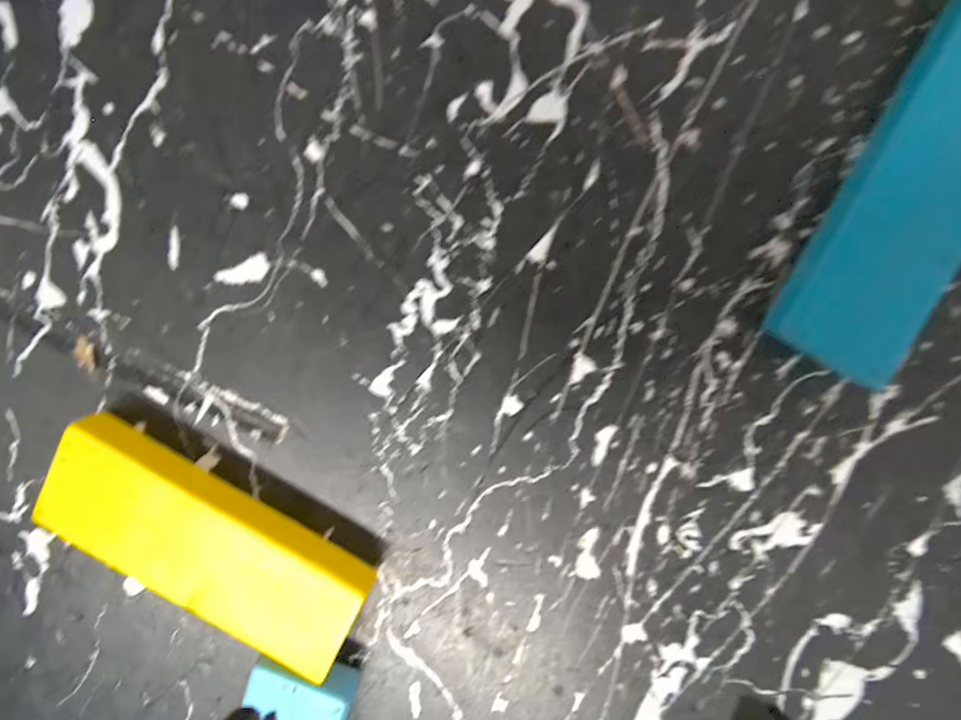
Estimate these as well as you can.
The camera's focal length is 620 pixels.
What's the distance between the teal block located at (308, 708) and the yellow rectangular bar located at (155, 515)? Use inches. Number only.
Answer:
2.5
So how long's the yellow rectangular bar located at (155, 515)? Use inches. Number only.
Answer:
3.5
